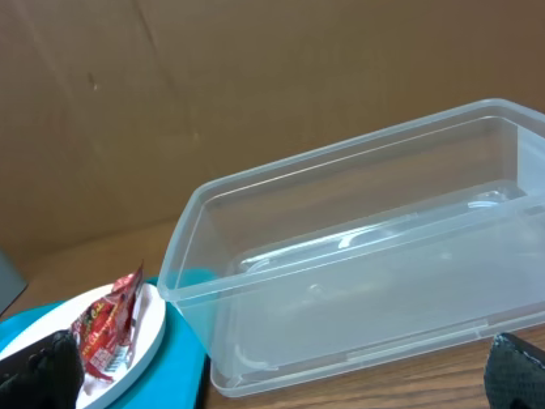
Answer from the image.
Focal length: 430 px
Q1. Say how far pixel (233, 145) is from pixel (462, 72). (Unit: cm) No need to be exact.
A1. Looks like 32 centimetres.

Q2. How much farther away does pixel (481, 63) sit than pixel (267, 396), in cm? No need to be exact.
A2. Just about 23 centimetres.

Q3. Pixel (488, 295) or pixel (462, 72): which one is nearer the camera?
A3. It's pixel (488, 295).

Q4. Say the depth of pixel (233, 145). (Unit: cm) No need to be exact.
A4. Around 61 centimetres.

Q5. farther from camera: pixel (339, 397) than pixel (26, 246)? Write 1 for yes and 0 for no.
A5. 0

